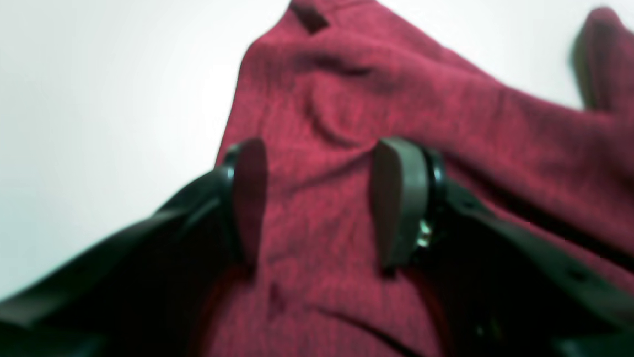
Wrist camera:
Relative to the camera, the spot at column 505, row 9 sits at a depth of 14.2 centimeters.
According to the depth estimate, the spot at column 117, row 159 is 14.3 centimeters from the camera.
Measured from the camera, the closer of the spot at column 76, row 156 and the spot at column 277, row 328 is the spot at column 277, row 328.
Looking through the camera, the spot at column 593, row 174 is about 11.7 centimeters away.
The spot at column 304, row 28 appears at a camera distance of 15.2 centimeters.
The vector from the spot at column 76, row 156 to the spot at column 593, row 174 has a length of 23.0 centimeters.
